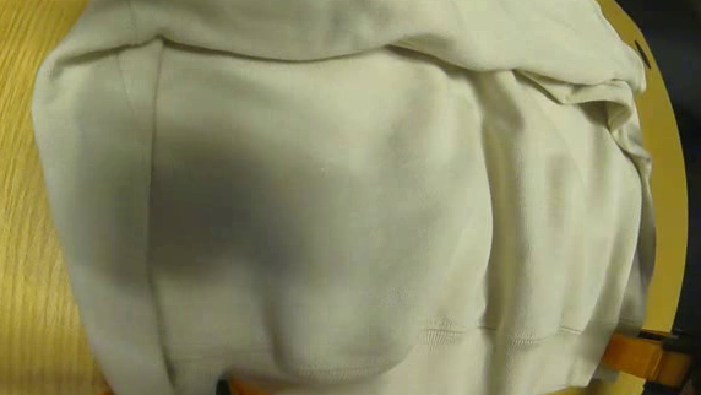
In this picture, how far from the camera is the point at column 278, row 372 in m?
0.153

Find the depth of the point at column 308, row 344. Give it in m.
0.152

What distance separates the point at column 300, row 322 from the camera in m?
0.155

